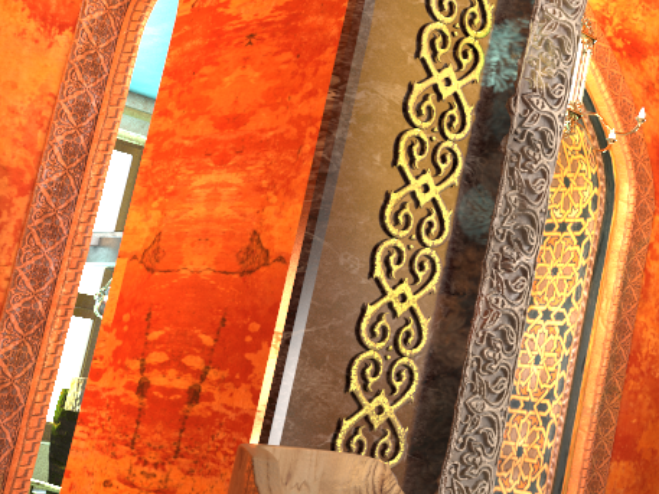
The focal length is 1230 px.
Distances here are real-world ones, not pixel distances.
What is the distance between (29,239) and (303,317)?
3229 mm

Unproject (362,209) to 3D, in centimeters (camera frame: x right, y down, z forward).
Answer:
(10, -11, 382)

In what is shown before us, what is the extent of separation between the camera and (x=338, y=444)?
376 centimetres

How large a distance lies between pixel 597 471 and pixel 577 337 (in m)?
0.99

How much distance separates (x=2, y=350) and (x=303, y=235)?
3.22 meters

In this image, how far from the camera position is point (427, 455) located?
3951 mm

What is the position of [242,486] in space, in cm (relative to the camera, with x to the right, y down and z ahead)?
(-11, 35, 195)

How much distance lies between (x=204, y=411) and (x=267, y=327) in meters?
0.35

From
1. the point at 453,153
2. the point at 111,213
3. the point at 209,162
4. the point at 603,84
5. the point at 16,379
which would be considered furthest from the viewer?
the point at 111,213

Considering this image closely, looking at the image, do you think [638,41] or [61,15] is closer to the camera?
[61,15]

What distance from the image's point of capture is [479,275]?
4.05 metres

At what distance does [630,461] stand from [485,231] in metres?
5.43

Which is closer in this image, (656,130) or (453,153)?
(453,153)

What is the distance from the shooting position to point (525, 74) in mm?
4034

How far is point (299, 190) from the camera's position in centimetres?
381

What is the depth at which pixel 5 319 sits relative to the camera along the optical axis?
261 inches

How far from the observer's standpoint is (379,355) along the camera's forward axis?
12.6 feet

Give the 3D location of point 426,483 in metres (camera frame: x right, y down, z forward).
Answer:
(0.30, 0.74, 3.95)

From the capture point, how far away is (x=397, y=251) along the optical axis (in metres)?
3.89

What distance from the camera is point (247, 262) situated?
3.95 meters

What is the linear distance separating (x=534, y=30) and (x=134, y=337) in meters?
1.61

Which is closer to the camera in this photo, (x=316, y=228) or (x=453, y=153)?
(x=316, y=228)

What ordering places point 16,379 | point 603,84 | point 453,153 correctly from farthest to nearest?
point 603,84 > point 16,379 > point 453,153
